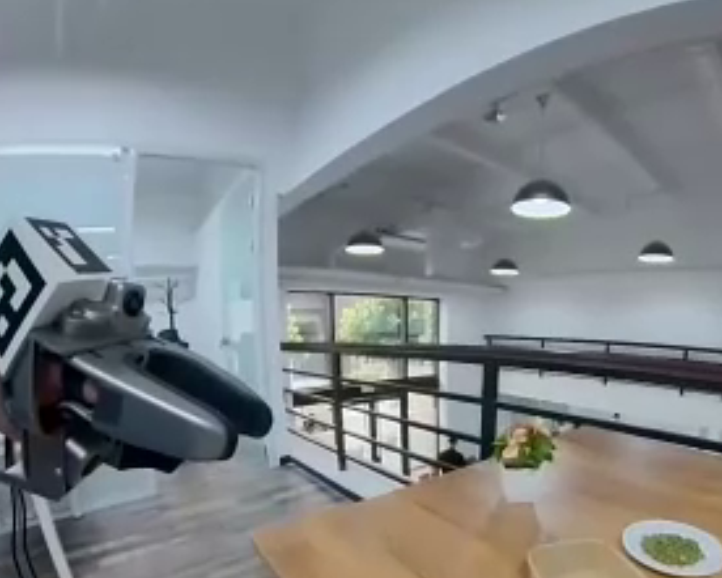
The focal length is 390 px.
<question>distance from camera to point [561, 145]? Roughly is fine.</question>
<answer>The depth is 452 cm.</answer>
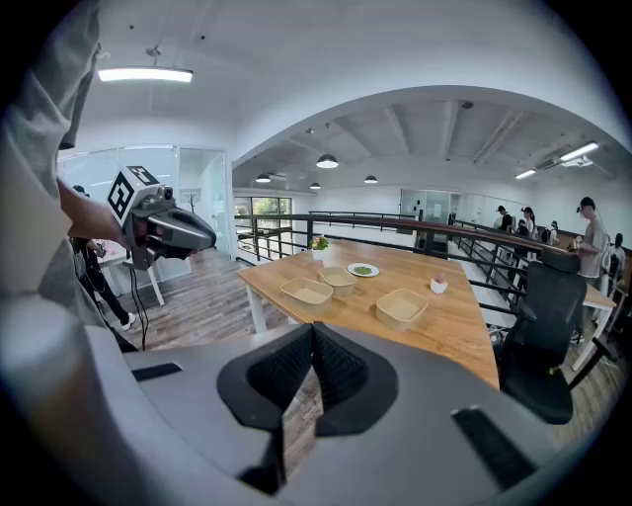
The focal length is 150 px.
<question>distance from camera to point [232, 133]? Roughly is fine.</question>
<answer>The depth is 249 cm.</answer>
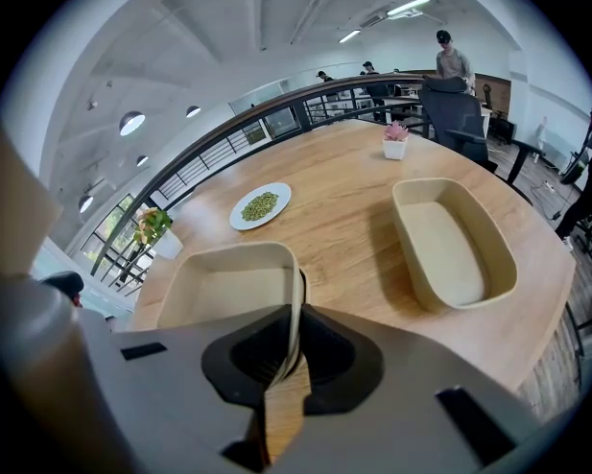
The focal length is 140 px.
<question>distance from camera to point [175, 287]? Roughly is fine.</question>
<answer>The depth is 15 cm.</answer>
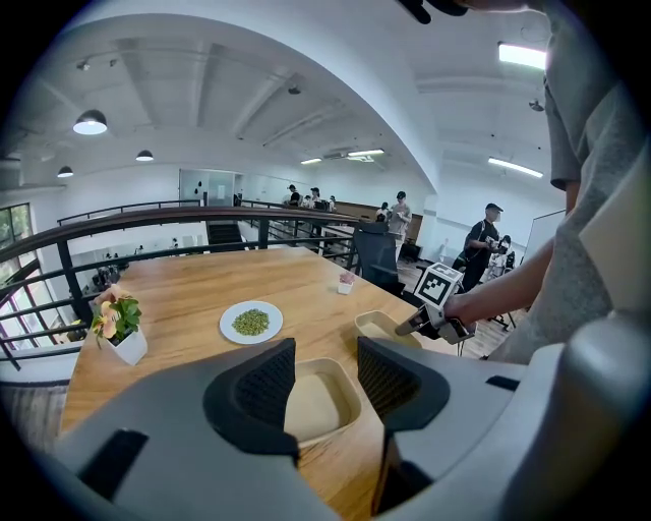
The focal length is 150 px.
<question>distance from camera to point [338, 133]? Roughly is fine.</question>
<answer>The depth is 375 cm.</answer>
